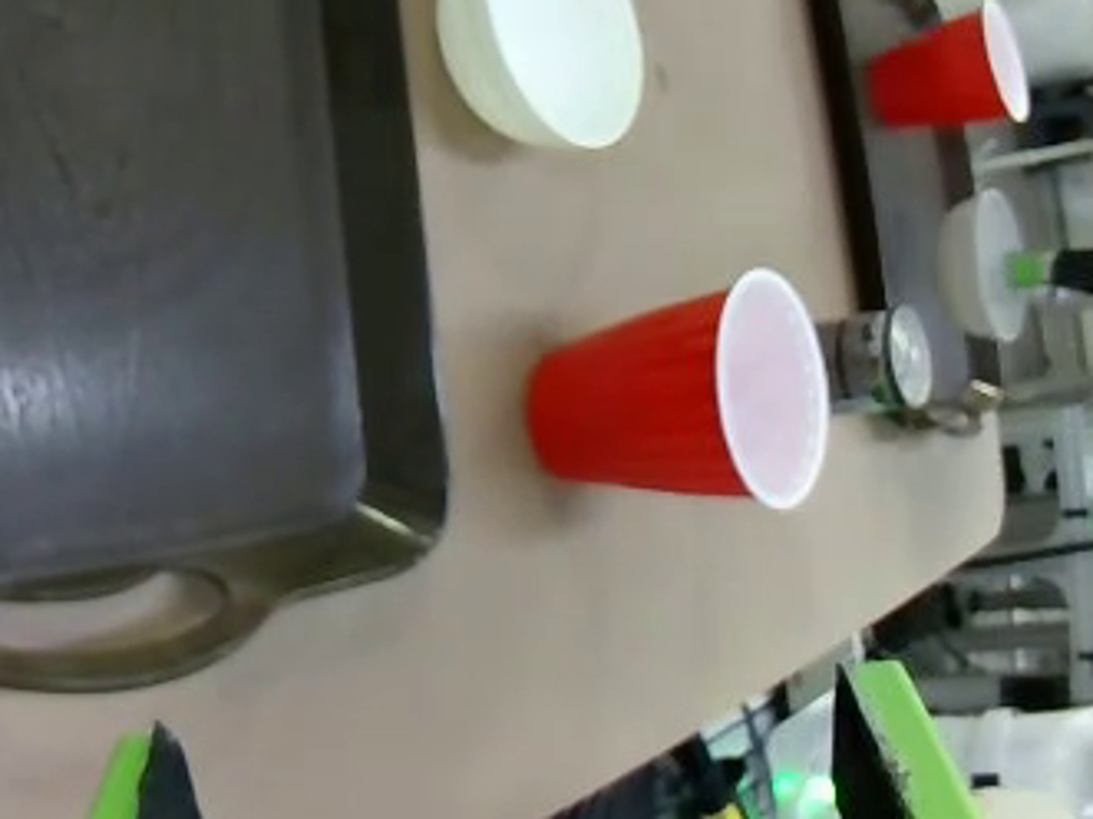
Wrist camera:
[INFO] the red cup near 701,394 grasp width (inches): 3
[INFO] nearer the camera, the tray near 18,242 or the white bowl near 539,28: tray
